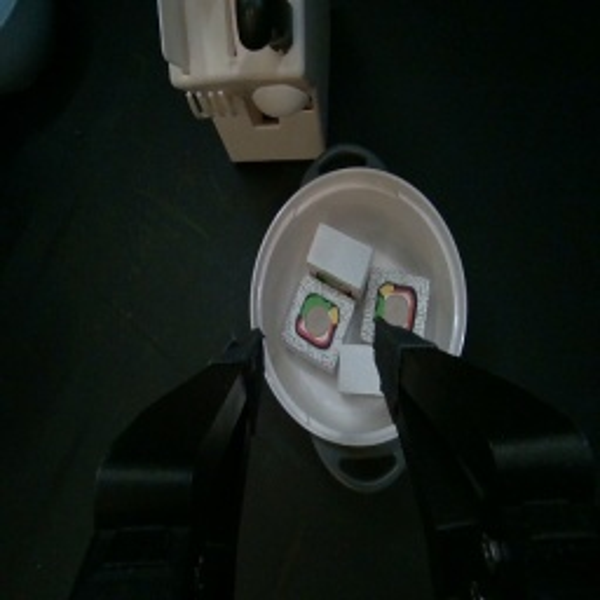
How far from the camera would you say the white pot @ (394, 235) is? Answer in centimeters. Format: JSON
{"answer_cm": 26.0}

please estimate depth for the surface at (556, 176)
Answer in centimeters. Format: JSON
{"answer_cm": 26.7}

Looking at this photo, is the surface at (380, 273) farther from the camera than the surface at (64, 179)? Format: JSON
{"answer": false}

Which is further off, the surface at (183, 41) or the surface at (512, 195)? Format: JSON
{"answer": "surface at (512, 195)"}

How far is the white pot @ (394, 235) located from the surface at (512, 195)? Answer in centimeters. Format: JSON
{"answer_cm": 9.3}

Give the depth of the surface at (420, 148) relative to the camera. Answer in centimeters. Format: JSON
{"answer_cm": 29.1}

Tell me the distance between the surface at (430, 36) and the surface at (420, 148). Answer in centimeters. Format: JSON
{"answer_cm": 8.1}

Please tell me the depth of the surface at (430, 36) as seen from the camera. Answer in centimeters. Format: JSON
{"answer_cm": 30.9}

